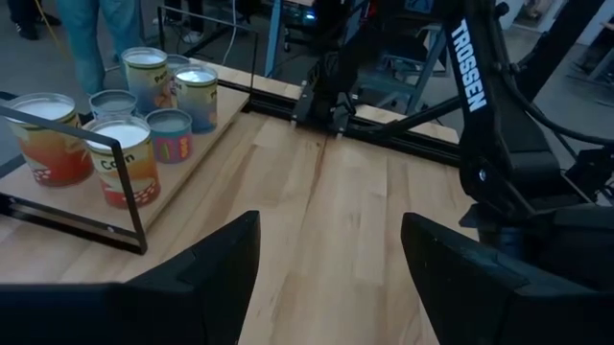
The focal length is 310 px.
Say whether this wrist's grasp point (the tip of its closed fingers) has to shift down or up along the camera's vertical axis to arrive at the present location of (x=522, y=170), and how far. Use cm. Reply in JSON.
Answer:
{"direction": "up", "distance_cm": 2.4}

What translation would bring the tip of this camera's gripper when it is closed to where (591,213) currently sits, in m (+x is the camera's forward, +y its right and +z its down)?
(0.113, 0.195, 0.008)

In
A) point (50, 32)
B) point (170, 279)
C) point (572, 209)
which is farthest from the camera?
point (50, 32)

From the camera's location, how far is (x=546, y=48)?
1.713 ft

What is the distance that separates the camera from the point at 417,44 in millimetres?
2753

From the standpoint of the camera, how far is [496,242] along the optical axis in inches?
10.81

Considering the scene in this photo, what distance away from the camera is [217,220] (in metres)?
0.469

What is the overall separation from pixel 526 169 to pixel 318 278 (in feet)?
0.919

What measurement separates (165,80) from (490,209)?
0.519 meters

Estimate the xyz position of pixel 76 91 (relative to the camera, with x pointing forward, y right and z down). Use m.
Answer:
(2.203, -1.668, -0.602)

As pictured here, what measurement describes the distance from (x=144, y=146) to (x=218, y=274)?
0.343 metres

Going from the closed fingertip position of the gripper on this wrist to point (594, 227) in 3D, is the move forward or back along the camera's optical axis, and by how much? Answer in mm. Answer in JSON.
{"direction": "forward", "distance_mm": 106}

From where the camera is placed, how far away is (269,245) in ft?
1.486

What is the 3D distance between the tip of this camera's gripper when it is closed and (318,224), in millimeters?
397

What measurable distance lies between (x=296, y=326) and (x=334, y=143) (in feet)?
1.349

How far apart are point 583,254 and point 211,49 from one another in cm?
340.2

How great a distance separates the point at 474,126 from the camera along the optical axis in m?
0.295

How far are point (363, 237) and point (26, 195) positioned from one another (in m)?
0.462

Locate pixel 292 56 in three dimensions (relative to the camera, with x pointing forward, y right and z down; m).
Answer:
(3.312, -0.180, -1.277)

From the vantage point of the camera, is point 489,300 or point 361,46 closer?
point 489,300

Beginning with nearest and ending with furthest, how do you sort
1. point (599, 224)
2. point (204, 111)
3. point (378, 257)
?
point (599, 224) → point (378, 257) → point (204, 111)

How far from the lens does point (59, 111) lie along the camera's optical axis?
365mm

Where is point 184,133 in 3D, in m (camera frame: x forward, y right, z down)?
(0.465, -0.187, -0.063)

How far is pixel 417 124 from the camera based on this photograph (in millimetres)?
667

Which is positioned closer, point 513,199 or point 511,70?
point 513,199

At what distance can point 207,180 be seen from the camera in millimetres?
528

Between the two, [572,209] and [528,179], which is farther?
[528,179]
